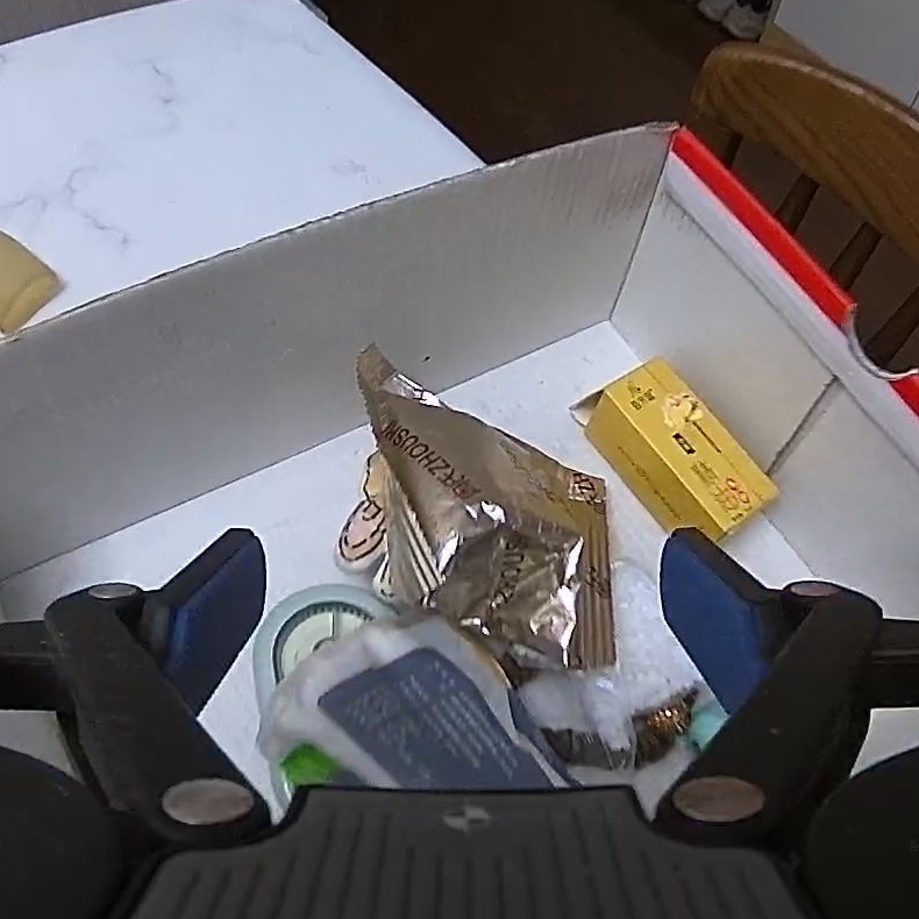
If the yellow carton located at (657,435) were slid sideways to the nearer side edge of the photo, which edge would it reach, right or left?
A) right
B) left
A
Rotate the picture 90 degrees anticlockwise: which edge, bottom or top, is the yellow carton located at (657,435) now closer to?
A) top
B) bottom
A
